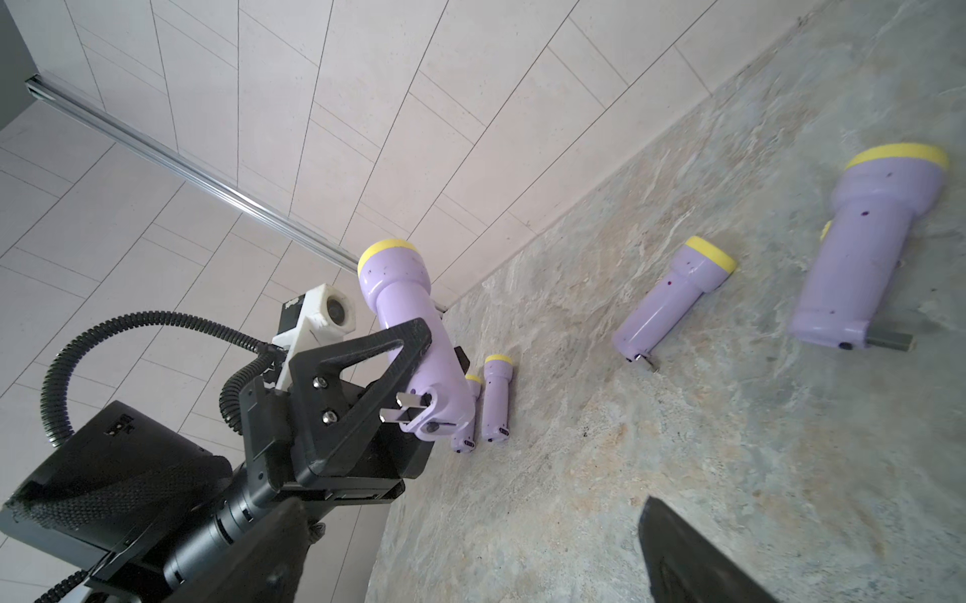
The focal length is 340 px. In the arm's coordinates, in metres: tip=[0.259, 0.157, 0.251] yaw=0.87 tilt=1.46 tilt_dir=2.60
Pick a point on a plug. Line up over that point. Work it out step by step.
Plug: pixel (400, 410)
Going straight down, the gripper lands: below the picture
Offset right in the picture ~ -0.063 m
Offset up in the picture ~ 0.071 m
Picture right, in the arm's axes = (cos(yaw), sin(yaw)) = (cos(0.87), sin(0.87)) = (0.645, 0.764)
Picture up, in the arm's axes = (-sin(yaw), cos(yaw)) = (-0.764, 0.645)
Move = offset right * picture right + offset up * picture up = -0.063 * (0.645, 0.764) + 0.071 * (-0.764, 0.645) = (-0.095, -0.002) m
Goal = tip + move = (0.259, 0.157) + (-0.095, -0.002) = (0.164, 0.155) m
Length of the move = sqrt((-0.095)**2 + (-0.002)**2) = 0.095 m
Already lined up (within 0.02 m)? 0.095 >= 0.02, so no
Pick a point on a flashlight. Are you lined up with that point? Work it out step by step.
Flashlight: pixel (404, 297)
Going straight down, the gripper lands: below the picture
Offset right in the picture ~ -0.048 m
Offset up in the picture ~ 0.141 m
Picture right, in the arm's axes = (cos(yaw), sin(yaw)) = (cos(0.87), sin(0.87)) = (0.645, 0.764)
Picture up, in the arm's axes = (-sin(yaw), cos(yaw)) = (-0.764, 0.645)
Move = offset right * picture right + offset up * picture up = -0.048 * (0.645, 0.764) + 0.141 * (-0.764, 0.645) = (-0.139, 0.054) m
Goal = tip + move = (0.259, 0.157) + (-0.139, 0.054) = (0.120, 0.211) m
Length of the move = sqrt((-0.139)**2 + 0.054**2) = 0.149 m
Lined up (within 0.02 m)? 0.149 >= 0.02, so no
